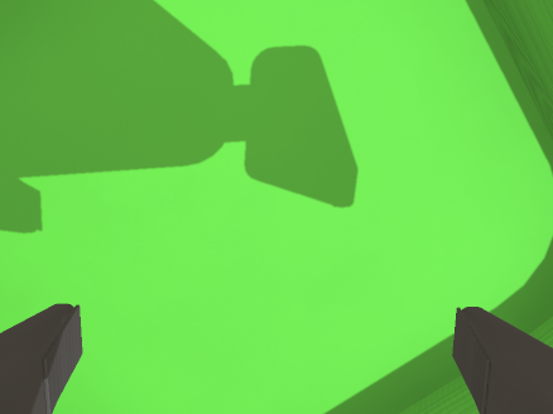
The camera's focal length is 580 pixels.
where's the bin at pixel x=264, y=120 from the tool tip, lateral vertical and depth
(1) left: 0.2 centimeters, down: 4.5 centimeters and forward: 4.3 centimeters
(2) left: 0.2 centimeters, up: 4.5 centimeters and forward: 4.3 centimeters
(2) left: 0.2 centimeters, up: 4.5 centimeters and forward: 4.3 centimeters
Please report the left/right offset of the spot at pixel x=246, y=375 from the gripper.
left: 0.9 centimeters
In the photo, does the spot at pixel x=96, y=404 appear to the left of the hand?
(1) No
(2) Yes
(2) Yes
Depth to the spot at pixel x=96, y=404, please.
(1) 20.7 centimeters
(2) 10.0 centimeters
(1) 20.7 centimeters
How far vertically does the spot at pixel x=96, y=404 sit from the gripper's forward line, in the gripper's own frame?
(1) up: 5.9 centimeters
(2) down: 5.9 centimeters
(2) down: 5.9 centimeters
